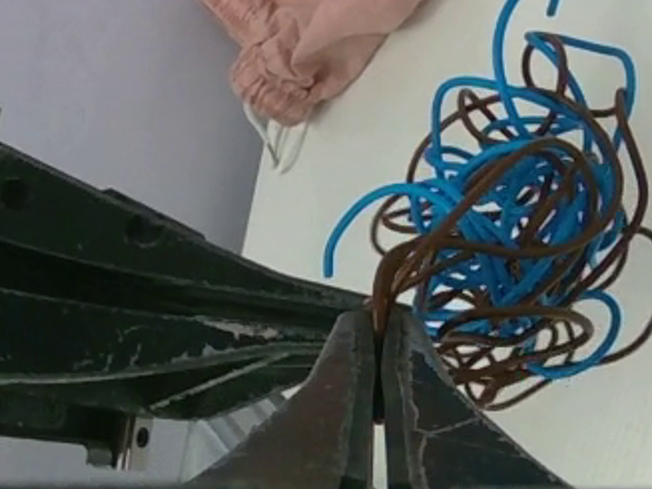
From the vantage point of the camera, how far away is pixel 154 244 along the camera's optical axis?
8.45 inches

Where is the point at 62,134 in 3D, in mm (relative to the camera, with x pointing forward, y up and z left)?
(681, 85, 202)

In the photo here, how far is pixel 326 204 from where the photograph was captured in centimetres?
60.5

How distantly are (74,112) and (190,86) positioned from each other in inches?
3.69

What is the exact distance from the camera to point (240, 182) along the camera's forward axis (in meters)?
0.755

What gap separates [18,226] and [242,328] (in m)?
0.059

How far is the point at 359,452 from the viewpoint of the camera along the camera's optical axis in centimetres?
8.7

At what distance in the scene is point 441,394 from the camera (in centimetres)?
10.3

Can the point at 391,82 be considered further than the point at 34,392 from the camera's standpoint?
Yes

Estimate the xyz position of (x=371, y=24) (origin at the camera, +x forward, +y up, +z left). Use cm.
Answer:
(51.7, 13.2, -2.8)

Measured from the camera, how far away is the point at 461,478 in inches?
3.07

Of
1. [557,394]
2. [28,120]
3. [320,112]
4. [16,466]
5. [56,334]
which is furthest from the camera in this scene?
[16,466]

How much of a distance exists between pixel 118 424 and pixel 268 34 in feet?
1.241

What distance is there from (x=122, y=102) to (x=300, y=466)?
25.40 inches

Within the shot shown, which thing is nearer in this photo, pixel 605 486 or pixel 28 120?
pixel 605 486

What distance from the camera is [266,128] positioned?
698 mm

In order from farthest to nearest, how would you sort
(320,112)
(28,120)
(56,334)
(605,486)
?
1. (28,120)
2. (320,112)
3. (605,486)
4. (56,334)

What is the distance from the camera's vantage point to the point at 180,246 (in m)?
0.217

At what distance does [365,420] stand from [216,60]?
0.651 metres

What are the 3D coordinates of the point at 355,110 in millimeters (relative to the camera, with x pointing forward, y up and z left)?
(580, 90, -21)

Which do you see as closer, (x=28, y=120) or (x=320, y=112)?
(x=320, y=112)

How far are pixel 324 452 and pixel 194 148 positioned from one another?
660 millimetres

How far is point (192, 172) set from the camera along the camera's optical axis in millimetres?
734
